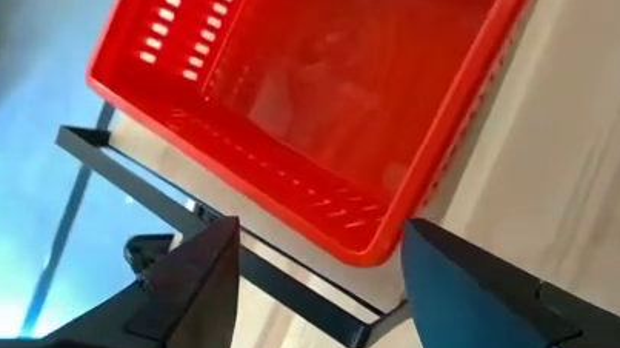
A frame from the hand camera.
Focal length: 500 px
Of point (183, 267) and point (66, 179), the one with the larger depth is point (66, 179).
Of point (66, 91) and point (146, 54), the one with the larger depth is point (66, 91).
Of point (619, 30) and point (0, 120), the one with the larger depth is point (0, 120).
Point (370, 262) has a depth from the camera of 13.9cm.
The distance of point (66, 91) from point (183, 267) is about 215.7cm.
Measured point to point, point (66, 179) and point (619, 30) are 197.2cm apart.
